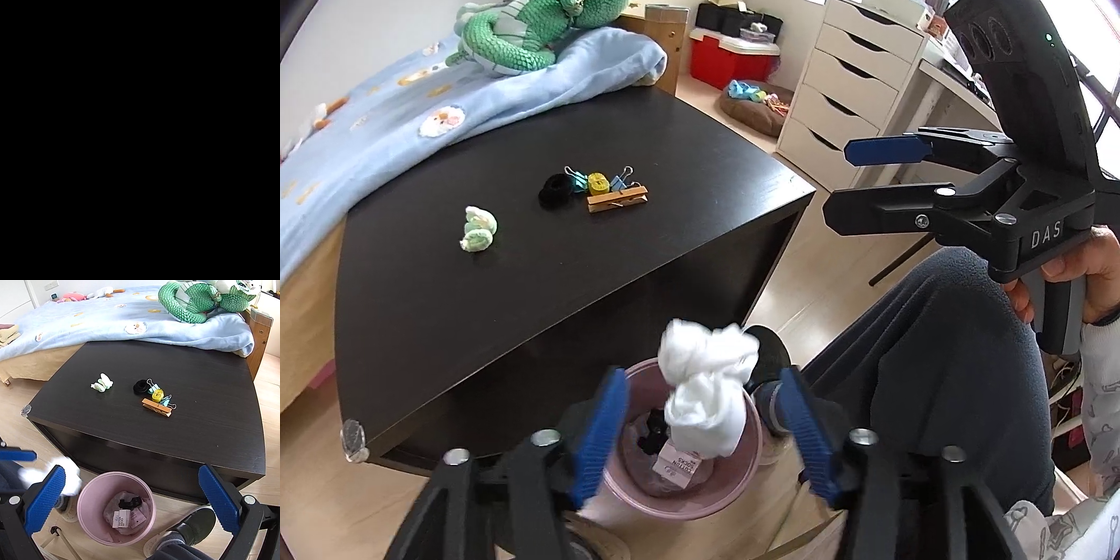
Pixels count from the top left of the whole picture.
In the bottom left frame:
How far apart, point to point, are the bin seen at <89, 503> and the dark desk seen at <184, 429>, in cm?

About 35.6 centimetres apart.

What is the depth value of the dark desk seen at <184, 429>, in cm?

I'd estimate 28.9 centimetres.

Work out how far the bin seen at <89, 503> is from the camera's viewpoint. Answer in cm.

I'd say 42.6 centimetres.

